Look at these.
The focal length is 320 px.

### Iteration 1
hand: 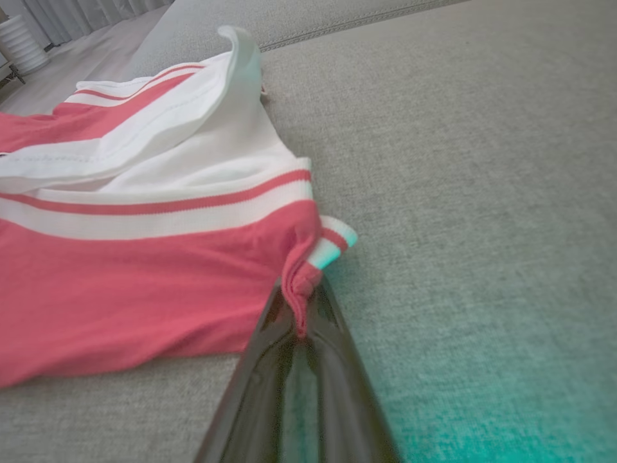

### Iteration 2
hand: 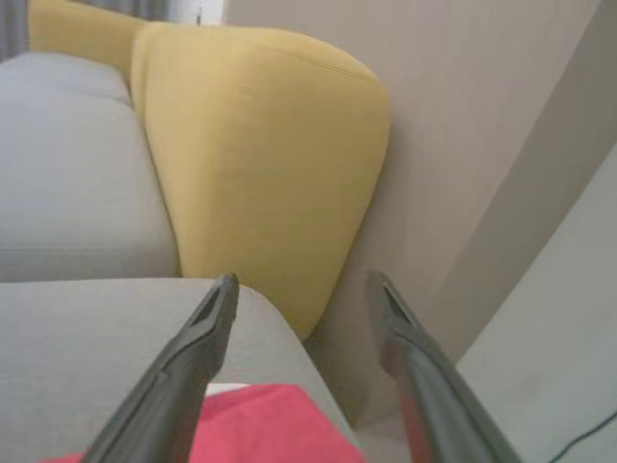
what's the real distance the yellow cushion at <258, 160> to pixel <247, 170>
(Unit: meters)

0.022 m

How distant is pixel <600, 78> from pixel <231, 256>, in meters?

0.550 m

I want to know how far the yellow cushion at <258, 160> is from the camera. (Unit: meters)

0.464 m

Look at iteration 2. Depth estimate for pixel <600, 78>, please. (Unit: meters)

0.394 m

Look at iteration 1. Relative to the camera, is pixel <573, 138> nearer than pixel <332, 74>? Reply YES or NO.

YES

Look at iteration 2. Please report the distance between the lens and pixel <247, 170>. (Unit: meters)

0.464 m

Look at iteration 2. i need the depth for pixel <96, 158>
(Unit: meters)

0.670 m

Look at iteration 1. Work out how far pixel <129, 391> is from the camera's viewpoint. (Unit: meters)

0.089 m

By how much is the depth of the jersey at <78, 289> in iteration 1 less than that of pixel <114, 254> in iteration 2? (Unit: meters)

0.378 m

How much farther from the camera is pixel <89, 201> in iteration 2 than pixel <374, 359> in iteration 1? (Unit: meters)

0.436 m

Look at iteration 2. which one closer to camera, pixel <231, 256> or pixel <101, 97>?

Pixel <231, 256>

